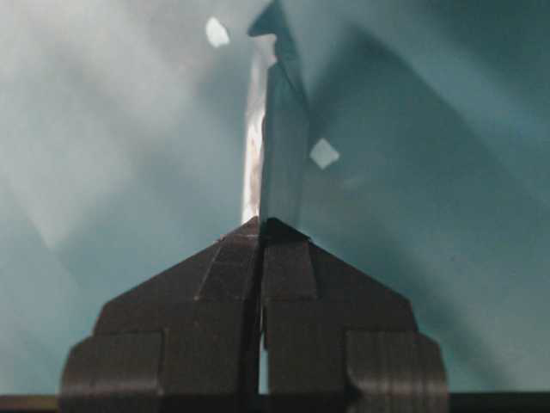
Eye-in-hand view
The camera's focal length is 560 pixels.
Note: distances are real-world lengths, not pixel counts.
the spot at (378, 198) to the spot at (168, 25) dist = 0.159 metres.
distance camera to the spot at (168, 25) = 0.326 metres.
the spot at (138, 157) to the spot at (131, 120) straight line = 0.023 metres.
closer to camera (the spot at (538, 297) vs the spot at (62, 316)) = The spot at (538, 297).
the spot at (396, 89) to the spot at (62, 316) dist = 0.266 metres.
nearer the camera, the spot at (131, 120) or the spot at (396, 89) = The spot at (396, 89).
